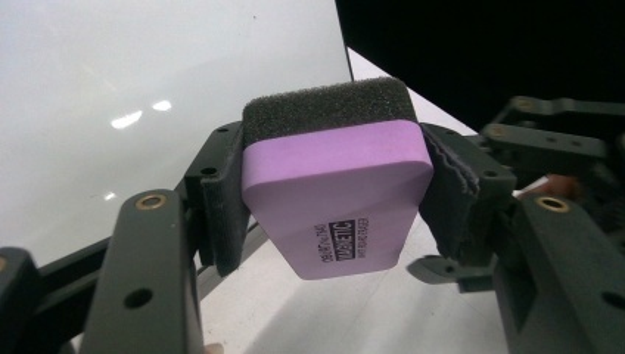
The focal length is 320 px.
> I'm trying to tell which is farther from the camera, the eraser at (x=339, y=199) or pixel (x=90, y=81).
pixel (x=90, y=81)
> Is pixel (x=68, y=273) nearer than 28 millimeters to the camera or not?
No
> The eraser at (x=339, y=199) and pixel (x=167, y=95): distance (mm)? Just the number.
123
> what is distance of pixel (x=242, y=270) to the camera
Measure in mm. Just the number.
226
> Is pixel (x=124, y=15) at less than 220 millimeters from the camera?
Yes
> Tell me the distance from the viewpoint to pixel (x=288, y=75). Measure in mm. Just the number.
232
